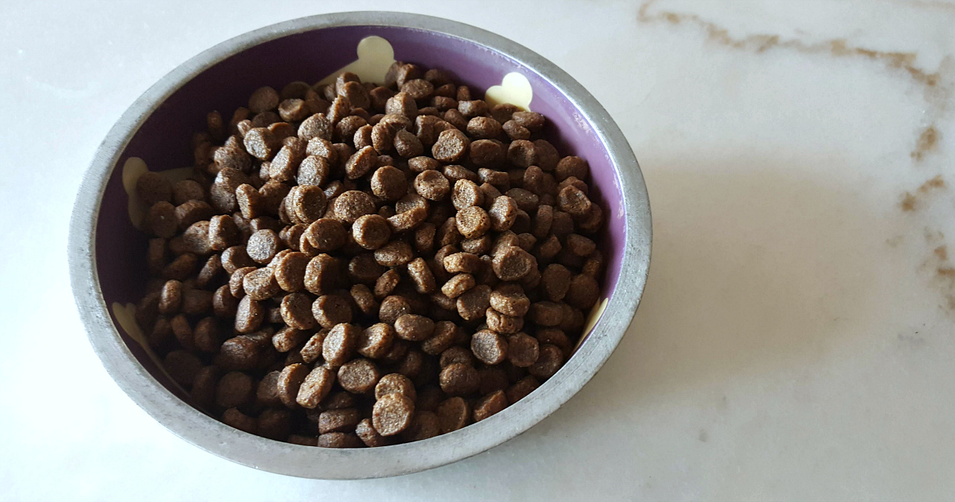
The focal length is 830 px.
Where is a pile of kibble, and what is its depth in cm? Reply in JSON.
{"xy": [369, 261], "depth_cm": 24.1}
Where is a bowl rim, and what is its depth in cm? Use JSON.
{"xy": [378, 456], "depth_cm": 20.3}
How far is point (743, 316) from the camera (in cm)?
27.5
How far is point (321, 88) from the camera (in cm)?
29.1
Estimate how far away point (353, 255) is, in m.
0.24
